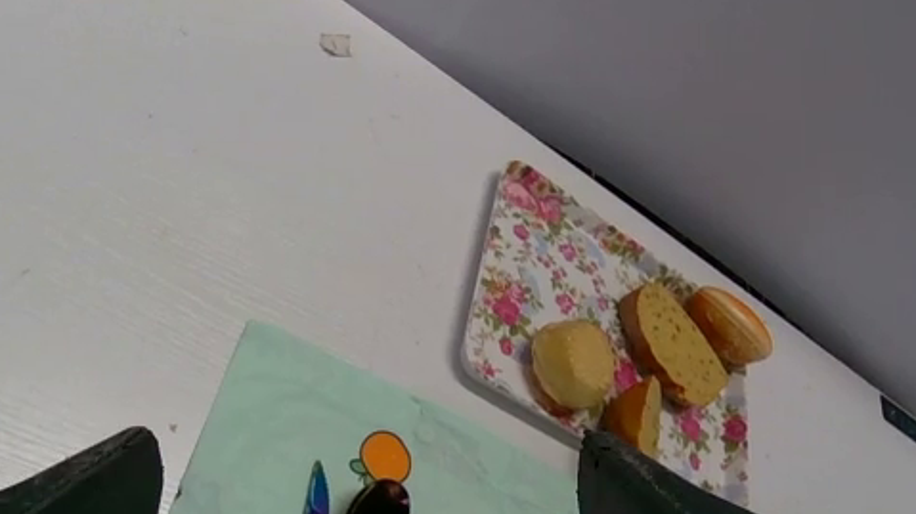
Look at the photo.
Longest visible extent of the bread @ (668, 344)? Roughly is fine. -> Maybe 11 centimetres.
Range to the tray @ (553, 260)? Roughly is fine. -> About 61 centimetres.
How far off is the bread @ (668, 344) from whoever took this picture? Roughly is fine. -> Its depth is about 62 centimetres.
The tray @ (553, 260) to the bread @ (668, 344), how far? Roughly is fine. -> 12 centimetres or so.
